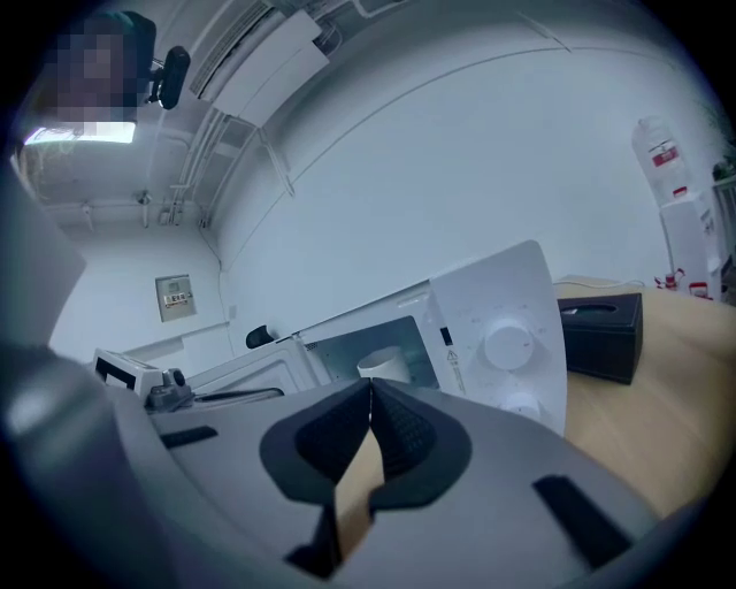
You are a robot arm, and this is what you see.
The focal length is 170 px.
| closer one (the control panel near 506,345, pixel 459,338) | The control panel near 506,345. |
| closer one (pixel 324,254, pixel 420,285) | Pixel 420,285. |
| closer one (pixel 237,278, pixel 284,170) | Pixel 284,170. |
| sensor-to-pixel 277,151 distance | 1331 millimetres. |
